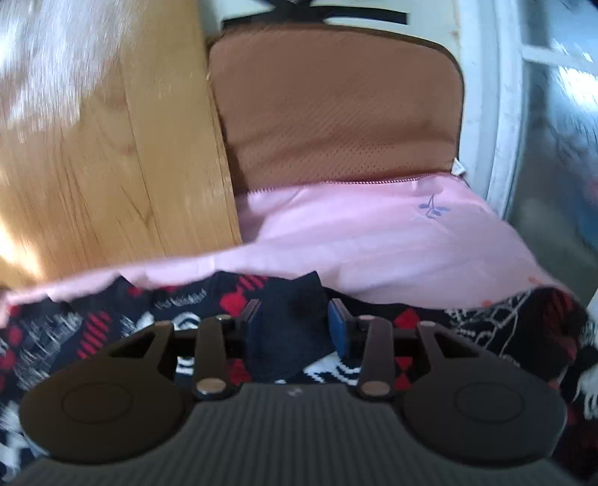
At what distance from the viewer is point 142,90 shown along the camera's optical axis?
216 millimetres

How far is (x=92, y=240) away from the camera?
27.9 cm

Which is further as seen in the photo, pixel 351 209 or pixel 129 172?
pixel 351 209

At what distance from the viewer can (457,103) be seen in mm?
303

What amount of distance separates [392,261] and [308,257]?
0.089 m

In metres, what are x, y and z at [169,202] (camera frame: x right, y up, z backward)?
(-0.137, 0.049, -0.277)

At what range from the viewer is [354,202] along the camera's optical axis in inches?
13.10

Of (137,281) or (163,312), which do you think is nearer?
(163,312)

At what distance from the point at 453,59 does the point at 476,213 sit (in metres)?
0.225

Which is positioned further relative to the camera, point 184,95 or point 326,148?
point 326,148

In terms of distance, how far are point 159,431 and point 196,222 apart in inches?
10.84

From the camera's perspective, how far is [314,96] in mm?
267

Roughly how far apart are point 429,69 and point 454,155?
0.442 ft

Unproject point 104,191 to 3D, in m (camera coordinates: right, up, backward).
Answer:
(-0.216, 0.064, -0.256)

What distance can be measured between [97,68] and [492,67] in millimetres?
479

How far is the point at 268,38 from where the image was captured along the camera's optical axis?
22.3cm

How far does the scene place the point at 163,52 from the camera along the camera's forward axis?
7.96 inches

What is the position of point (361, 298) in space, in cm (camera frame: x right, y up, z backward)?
(5.8, -4.5, -23.6)

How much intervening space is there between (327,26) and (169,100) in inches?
7.27

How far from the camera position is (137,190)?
0.865 feet

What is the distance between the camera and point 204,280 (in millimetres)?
261
